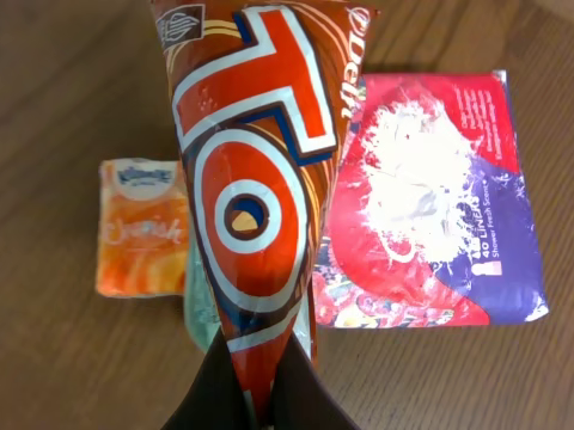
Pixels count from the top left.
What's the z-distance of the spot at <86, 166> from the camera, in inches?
roughly 9.0in

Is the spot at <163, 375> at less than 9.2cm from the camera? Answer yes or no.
no

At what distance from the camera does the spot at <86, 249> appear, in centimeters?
roughly 21.7cm

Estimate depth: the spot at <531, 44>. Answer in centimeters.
roughly 28.9cm

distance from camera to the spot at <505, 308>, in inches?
roughly 7.5in

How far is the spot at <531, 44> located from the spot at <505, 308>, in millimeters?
roughly 204mm

